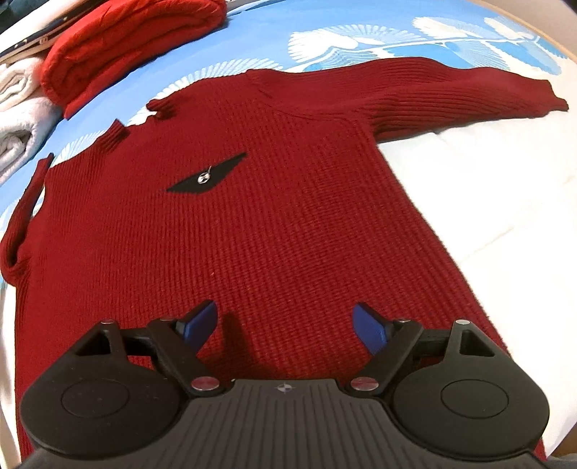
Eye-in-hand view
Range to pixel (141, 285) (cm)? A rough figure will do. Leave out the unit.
20
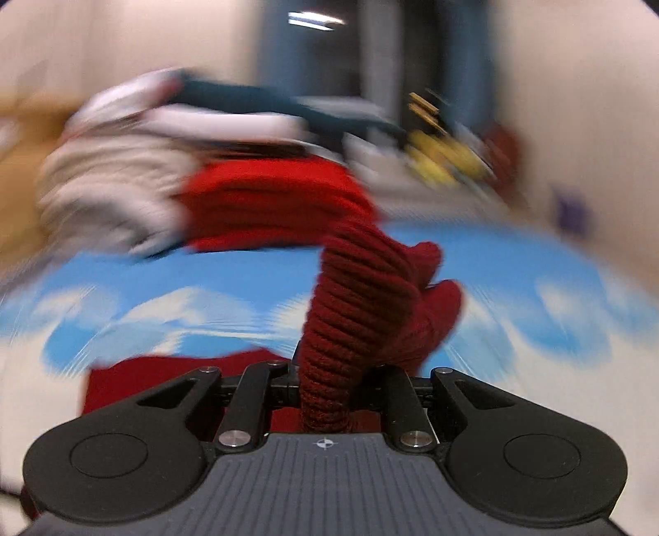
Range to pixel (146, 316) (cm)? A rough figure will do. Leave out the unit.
53
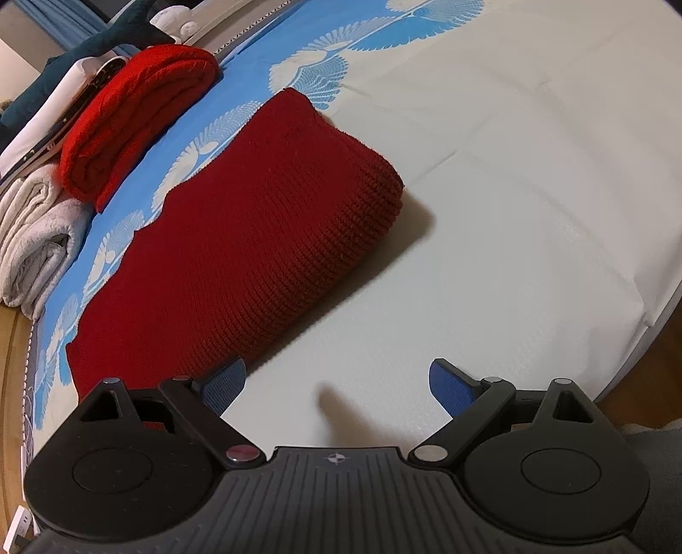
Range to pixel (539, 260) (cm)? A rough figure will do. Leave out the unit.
17
